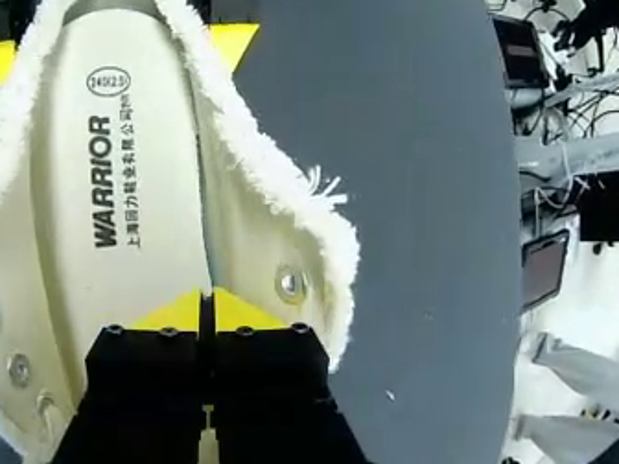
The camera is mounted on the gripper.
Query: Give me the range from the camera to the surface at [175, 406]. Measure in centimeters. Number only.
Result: 6.5
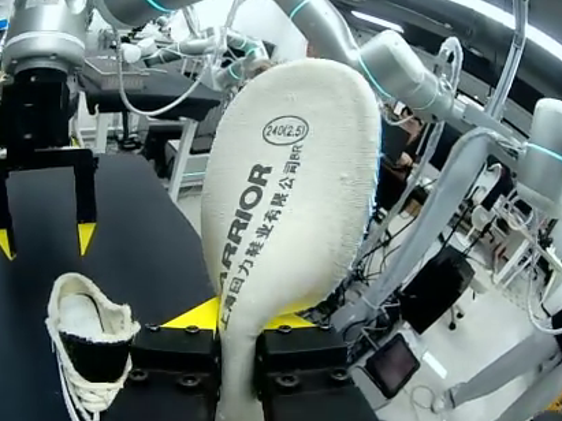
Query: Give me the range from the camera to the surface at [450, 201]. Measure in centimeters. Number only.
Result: 84.1
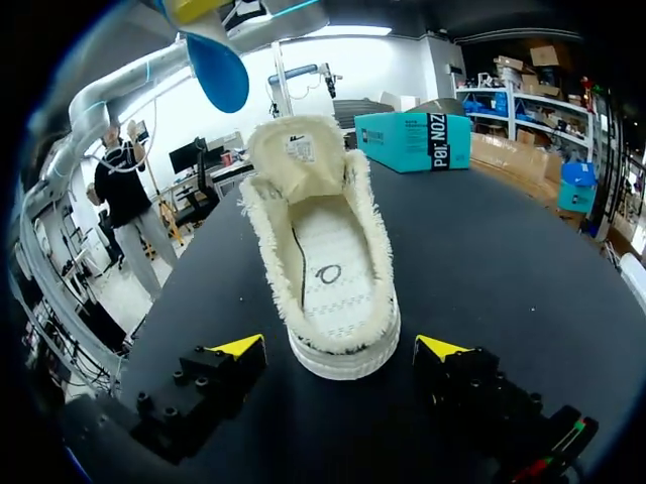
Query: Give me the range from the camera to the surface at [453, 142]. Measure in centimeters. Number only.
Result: 40.8
